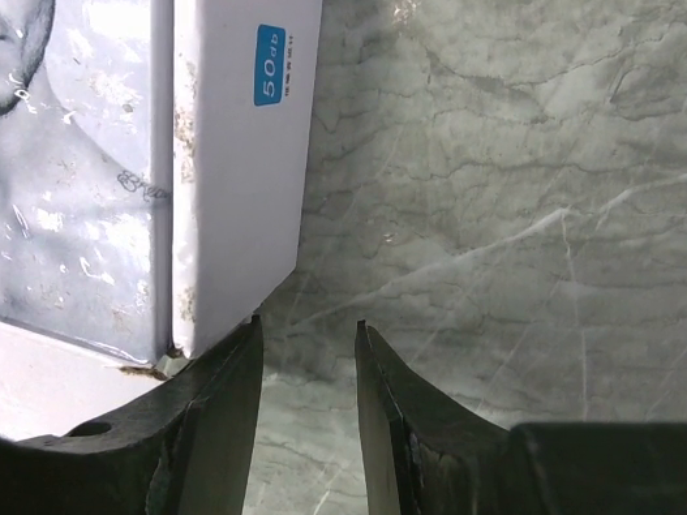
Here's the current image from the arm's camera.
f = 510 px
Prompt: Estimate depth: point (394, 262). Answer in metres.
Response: 0.150 m

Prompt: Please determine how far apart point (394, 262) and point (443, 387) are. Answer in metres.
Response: 0.043 m

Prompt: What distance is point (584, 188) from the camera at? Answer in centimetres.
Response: 12.9 cm

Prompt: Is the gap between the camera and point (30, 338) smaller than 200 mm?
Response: Yes

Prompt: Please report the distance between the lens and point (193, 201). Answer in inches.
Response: 3.9 in

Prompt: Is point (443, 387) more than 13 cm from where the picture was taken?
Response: Yes

